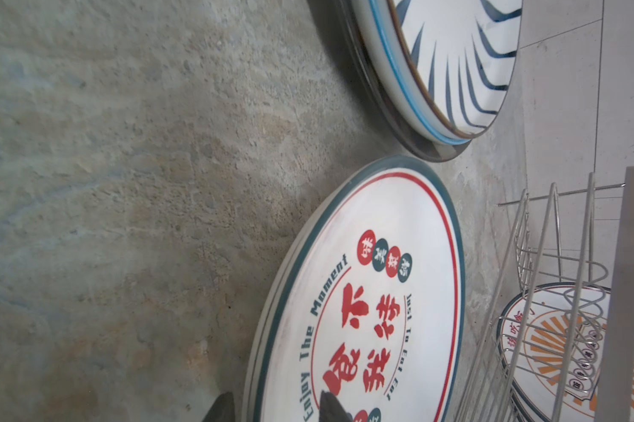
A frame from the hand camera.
(1) Going 2.8 cm along the direction the fingers point: short of the plate at pixel <365, 326> still? Reply YES or NO.
Solution: YES
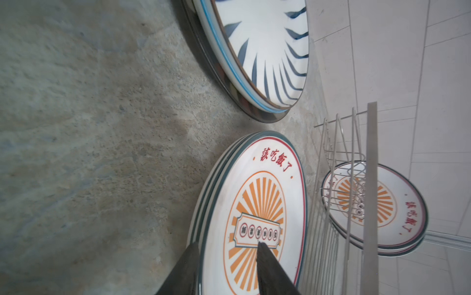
(2) Going 7.7 cm along the direction the fingers point: short of the plate at pixel <403, 215> still? Reply YES or NO.
Solution: YES
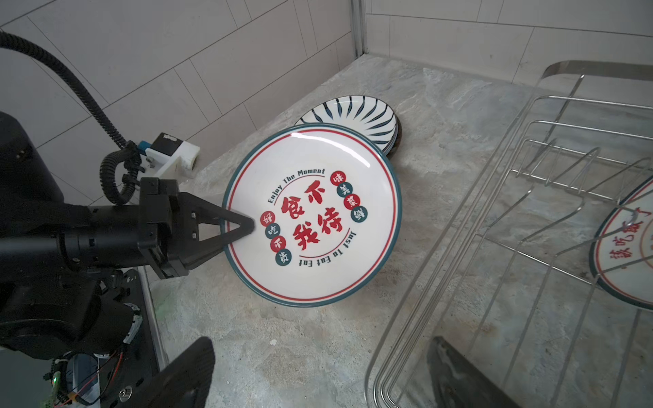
(3) Going 50 cm along the direction the fingers point: short of the plate at pixel <314, 184> still? Reply YES or NO.
Solution: NO
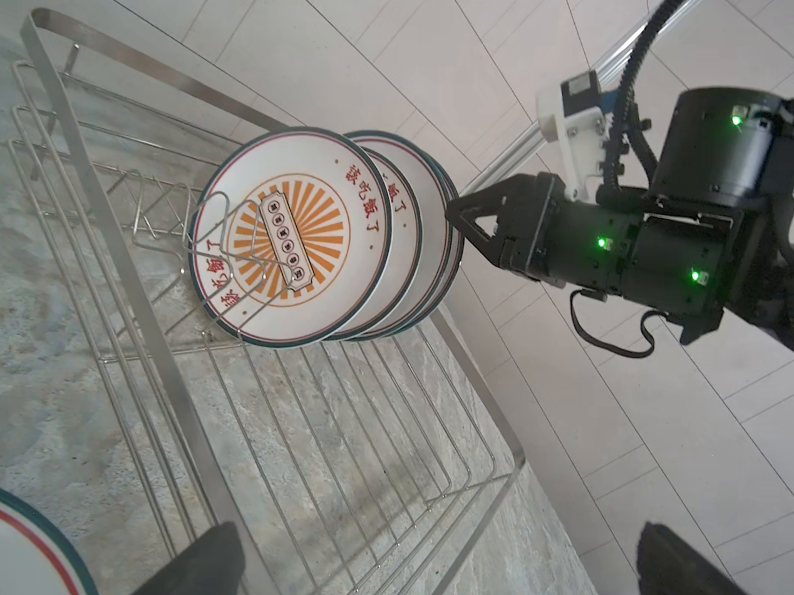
(4) Going 40 cm along the direction the fingers point: short of the plate at pixel <288, 223> still? Reply YES or NO.
Solution: NO
